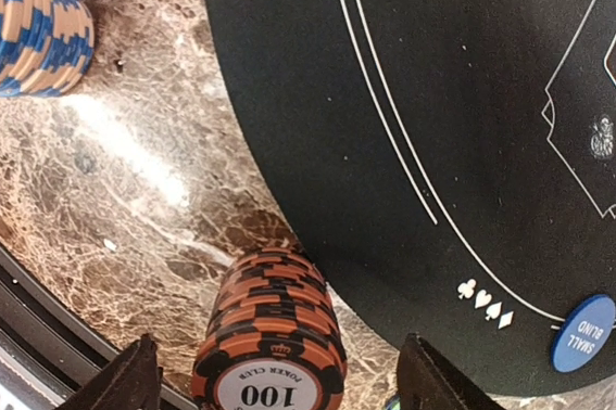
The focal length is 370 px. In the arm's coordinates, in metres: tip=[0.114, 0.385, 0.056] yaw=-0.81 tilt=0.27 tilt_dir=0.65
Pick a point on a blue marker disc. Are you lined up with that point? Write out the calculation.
Blue marker disc: at (586, 330)
Where the gripper would land: (279, 361)
Error right in the image: about 0.164 m
Error up in the image: about -0.041 m (as if seen from straight overhead; perspective puts the point's pixel above the landing spot)
Image right, in the arm's axes = (cos(yaw), sin(yaw)) = (cos(-0.81), sin(-0.81)) = (0.689, -0.724)
Image up, in the arm's axes = (-sin(yaw), cos(yaw)) = (0.724, 0.689)
Move = error right * image right + error up * image up = 0.164 * (0.689, -0.724) + (-0.041) * (0.724, 0.689) = (0.083, -0.147) m
New position = tip + move = (0.114, 0.385) + (0.083, -0.147) = (0.197, 0.238) m
Distance to move = sqrt(0.083^2 + (-0.147)^2) = 0.169 m
Lined up (within 0.02 m)? 0.169 >= 0.02, so no
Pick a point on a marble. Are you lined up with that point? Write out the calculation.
Marble: at (122, 189)
Where the gripper would land: (279, 361)
Error right in the image: about -0.056 m
Error up in the image: about 0.040 m
Image right, in the arm's axes = (cos(yaw), sin(yaw)) = (cos(-0.81), sin(-0.81)) = (0.689, -0.724)
Image up, in the arm's axes = (-sin(yaw), cos(yaw)) = (0.724, 0.689)
Move = error right * image right + error up * image up = -0.056 * (0.689, -0.724) + 0.040 * (0.724, 0.689) = (-0.010, 0.068) m
New position = tip + move = (0.114, 0.385) + (-0.010, 0.068) = (0.104, 0.453) m
Distance to move = sqrt((-0.010)^2 + 0.068^2) = 0.069 m
Lined up (within 0.02 m)? 0.069 >= 0.02, so no
